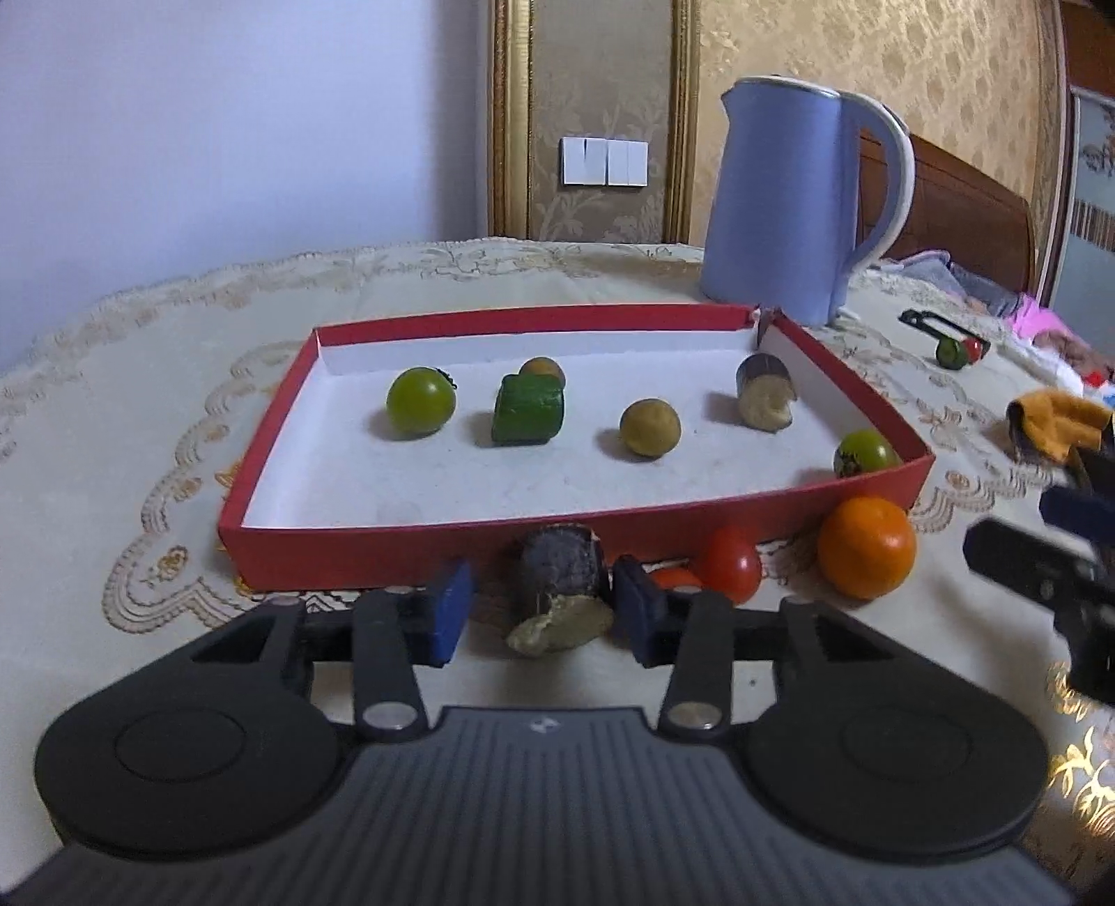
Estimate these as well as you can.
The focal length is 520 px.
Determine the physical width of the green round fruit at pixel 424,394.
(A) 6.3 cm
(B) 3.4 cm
B
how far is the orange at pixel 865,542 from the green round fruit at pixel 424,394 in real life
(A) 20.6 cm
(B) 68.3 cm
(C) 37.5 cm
A
